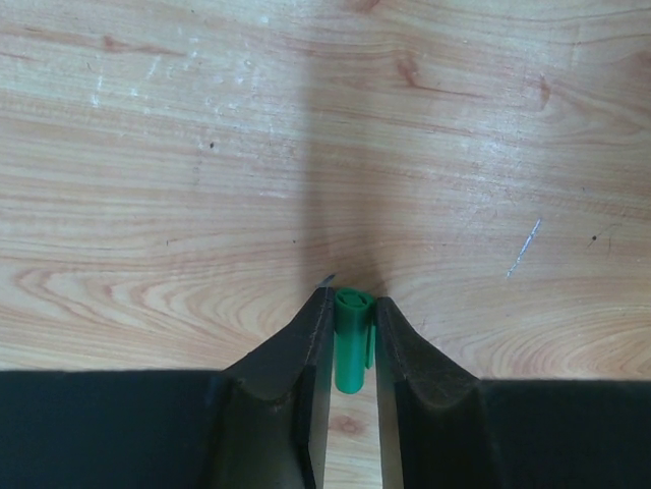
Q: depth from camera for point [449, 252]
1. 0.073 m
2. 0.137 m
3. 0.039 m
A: 2
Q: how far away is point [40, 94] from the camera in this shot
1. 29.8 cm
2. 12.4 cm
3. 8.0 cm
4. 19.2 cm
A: 2
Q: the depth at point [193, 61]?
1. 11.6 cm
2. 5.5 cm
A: 1
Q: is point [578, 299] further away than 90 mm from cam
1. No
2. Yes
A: 2
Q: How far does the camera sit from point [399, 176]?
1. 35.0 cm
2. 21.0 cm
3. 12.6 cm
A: 3
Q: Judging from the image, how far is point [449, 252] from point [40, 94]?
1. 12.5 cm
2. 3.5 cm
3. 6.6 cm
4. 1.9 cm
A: 1
